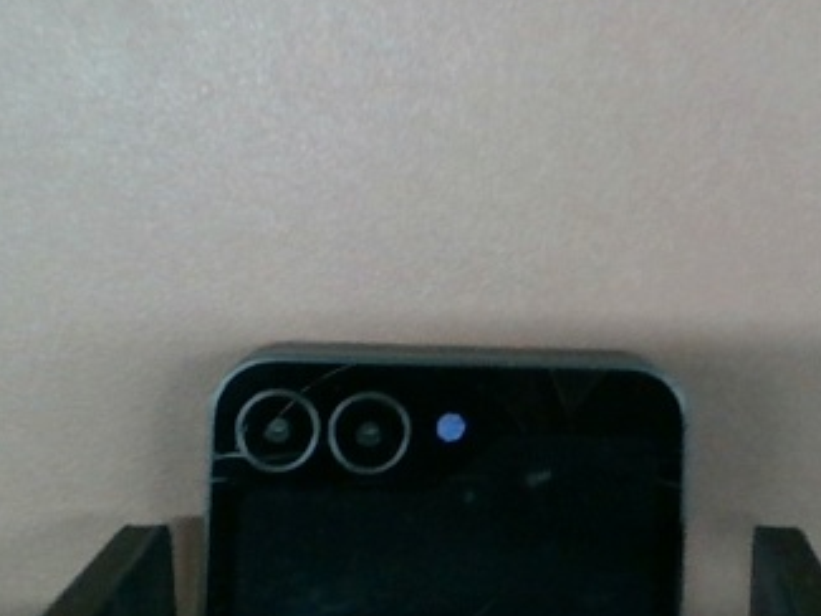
Tell me the distance from the viewpoint to the small black phone seen at (445, 599).
(A) 5.6 inches
(B) 2.9 inches
-> (A)
